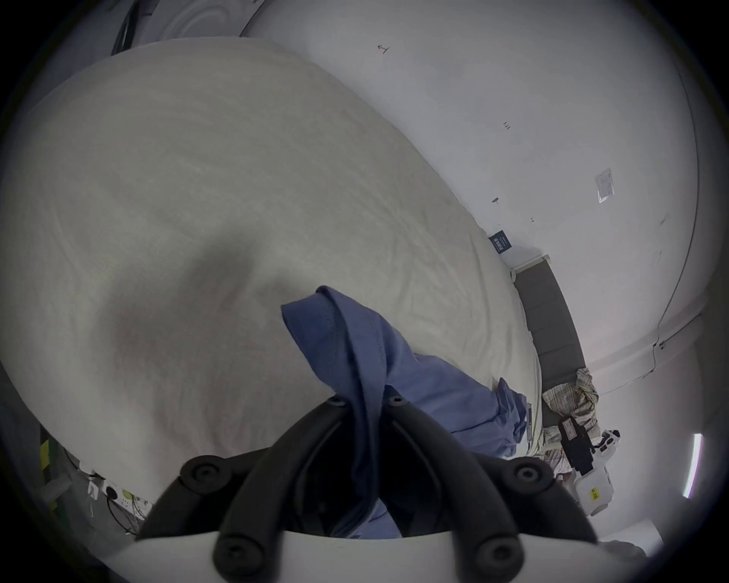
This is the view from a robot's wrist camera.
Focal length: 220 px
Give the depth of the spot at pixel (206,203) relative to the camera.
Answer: Seen from the camera, the spot at pixel (206,203) lies at a depth of 14.5 cm.
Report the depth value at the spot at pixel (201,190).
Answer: From where the picture was taken, the spot at pixel (201,190) is about 14.4 cm away.
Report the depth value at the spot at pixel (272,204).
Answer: The spot at pixel (272,204) lies at roughly 19.4 cm from the camera.
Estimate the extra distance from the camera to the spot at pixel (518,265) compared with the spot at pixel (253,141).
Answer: The offset in depth of the spot at pixel (518,265) relative to the spot at pixel (253,141) is 113.8 cm.
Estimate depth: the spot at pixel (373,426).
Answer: Relative to the camera, the spot at pixel (373,426) sits at a depth of 8.1 cm.
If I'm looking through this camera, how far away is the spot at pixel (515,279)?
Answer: Looking through the camera, the spot at pixel (515,279) is about 127.2 cm away.
